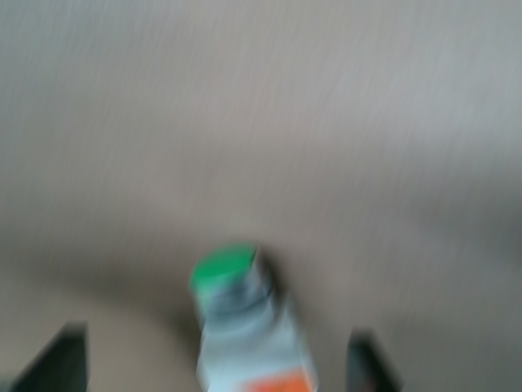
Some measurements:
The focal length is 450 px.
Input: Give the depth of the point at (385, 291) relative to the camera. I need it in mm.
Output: About 178 millimeters.
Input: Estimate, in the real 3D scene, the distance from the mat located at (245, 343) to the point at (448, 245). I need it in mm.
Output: 87 millimeters or so.
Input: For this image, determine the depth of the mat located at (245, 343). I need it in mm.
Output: Roughly 155 millimeters.
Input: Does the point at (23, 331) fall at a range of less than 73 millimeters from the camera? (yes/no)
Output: No
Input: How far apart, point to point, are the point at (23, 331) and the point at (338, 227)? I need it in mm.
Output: It comes to 134 millimeters.
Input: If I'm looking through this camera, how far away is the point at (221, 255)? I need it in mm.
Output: 169 millimeters, roughly.
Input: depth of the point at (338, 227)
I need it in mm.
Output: The camera is 171 millimeters from the point at (338, 227).
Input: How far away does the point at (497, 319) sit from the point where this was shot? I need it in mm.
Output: 183 millimeters or so.
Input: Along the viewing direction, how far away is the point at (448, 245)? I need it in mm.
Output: It's about 174 millimeters away.
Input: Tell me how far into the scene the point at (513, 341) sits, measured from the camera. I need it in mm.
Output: Approximately 186 millimeters.
